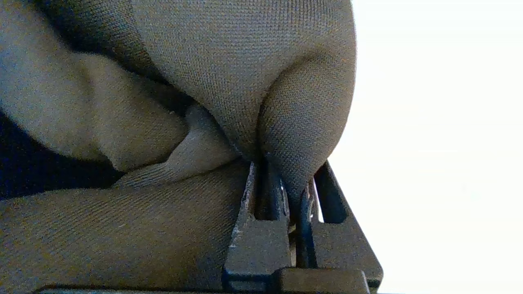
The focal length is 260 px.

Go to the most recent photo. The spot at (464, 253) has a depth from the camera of 30.1 centimeters.
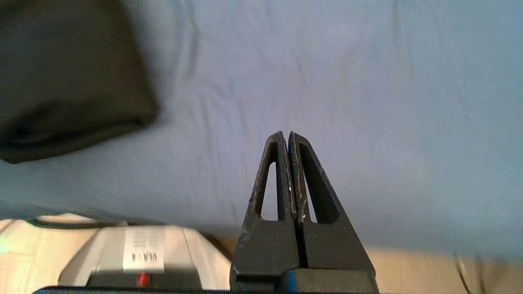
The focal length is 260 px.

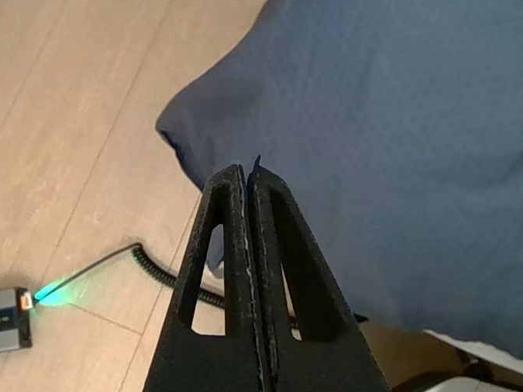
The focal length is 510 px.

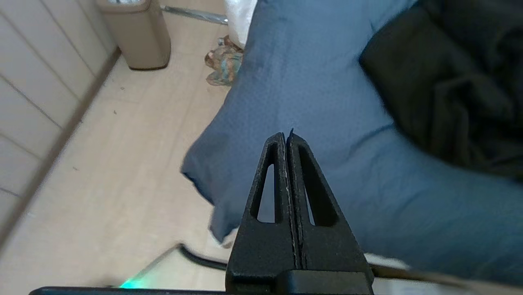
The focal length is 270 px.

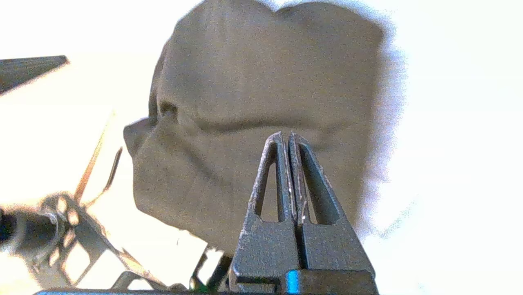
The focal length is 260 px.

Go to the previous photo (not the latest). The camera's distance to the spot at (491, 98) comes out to 27.3 centimeters.
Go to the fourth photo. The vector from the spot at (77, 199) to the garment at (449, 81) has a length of 134.4 centimeters.
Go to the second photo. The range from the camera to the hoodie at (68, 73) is 33.4 centimeters.
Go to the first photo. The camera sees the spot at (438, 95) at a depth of 28.2 centimeters.
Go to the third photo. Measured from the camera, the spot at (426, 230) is 35.7 centimeters away.
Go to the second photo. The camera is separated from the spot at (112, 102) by 32.2 centimeters.
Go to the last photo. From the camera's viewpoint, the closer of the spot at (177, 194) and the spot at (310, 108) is the spot at (310, 108).
